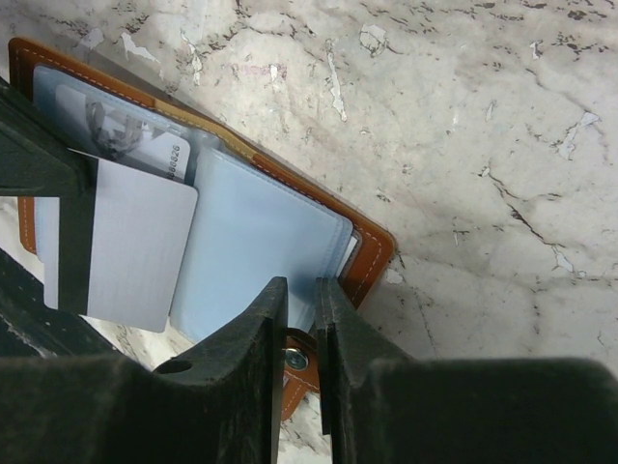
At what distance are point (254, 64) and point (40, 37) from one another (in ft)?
0.385

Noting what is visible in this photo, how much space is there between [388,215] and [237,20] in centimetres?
8.0

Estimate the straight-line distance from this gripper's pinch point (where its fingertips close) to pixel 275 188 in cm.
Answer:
3.6

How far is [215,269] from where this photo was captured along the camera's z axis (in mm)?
169

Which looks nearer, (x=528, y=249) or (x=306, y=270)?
(x=528, y=249)

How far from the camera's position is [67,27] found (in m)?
0.178

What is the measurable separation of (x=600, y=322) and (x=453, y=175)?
0.057m

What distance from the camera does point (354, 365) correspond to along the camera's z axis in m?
0.073

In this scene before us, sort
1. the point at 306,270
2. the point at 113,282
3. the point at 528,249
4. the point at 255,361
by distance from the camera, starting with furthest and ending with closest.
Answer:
the point at 113,282, the point at 306,270, the point at 528,249, the point at 255,361

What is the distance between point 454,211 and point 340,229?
0.037m

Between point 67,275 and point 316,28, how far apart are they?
0.143 meters

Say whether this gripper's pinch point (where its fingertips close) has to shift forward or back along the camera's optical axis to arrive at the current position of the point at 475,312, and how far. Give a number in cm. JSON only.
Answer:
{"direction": "back", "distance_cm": 2.0}

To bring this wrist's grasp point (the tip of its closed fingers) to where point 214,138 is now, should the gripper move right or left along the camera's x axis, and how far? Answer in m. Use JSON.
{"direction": "left", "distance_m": 0.032}

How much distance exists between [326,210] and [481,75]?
61 mm

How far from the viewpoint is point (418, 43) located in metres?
0.111

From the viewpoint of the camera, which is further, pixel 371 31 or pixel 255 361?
pixel 371 31

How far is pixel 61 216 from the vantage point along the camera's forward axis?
166 millimetres

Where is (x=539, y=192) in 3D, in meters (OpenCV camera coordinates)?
(0.061, -0.010, 0.109)

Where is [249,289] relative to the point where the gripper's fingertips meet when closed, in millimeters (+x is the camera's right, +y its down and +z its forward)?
(-21, 3, 15)

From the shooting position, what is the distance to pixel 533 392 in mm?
32

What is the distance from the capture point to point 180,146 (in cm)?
15.3

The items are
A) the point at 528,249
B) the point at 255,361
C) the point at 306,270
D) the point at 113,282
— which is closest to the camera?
the point at 255,361

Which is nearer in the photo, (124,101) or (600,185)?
(600,185)

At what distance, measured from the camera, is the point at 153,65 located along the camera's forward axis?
0.161m

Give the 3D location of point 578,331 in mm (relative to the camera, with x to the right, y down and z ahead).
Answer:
(77, 28, 116)

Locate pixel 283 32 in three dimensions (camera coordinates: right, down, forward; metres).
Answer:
(-0.008, -0.062, 0.130)

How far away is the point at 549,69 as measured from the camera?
0.322 ft
